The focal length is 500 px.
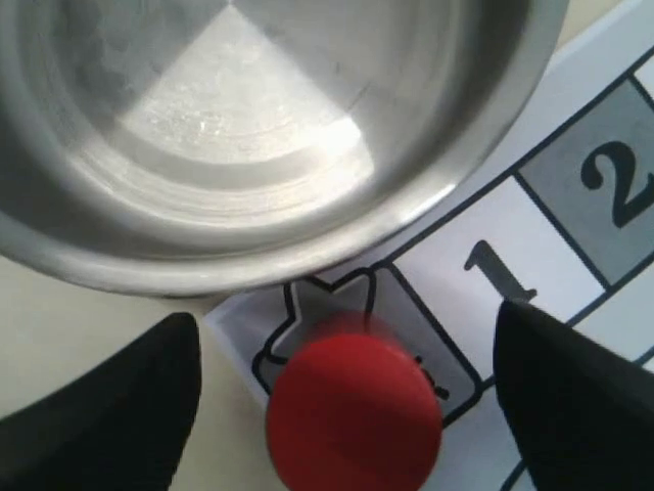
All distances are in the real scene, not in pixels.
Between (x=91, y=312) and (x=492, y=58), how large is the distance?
13.5 centimetres

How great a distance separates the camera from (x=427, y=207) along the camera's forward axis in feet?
0.35

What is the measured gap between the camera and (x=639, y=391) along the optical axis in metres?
0.07

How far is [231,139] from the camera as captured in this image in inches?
6.14

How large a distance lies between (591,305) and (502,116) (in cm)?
7.4

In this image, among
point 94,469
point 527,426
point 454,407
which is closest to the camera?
point 94,469

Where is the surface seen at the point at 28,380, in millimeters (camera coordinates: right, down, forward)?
(-90, 46, 153)

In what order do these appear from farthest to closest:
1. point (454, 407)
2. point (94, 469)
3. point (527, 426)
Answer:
point (454, 407)
point (527, 426)
point (94, 469)

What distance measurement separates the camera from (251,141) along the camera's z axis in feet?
0.51

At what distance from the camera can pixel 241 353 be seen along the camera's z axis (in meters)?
0.15

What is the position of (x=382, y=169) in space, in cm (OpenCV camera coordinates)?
(1.7, -1.7, 15.2)

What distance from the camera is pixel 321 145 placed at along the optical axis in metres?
0.15

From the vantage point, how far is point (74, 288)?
155 millimetres

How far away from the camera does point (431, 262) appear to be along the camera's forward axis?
0.15 m

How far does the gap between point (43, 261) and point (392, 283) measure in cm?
9.2

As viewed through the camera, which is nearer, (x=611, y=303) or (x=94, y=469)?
(x=94, y=469)

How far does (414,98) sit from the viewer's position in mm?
155

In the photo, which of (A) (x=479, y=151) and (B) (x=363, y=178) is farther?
(B) (x=363, y=178)

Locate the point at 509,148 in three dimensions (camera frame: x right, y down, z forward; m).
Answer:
(0.056, -0.024, 0.155)

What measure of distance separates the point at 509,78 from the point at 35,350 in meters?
0.15

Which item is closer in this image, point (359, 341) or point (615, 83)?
point (359, 341)

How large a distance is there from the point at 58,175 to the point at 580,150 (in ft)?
0.52
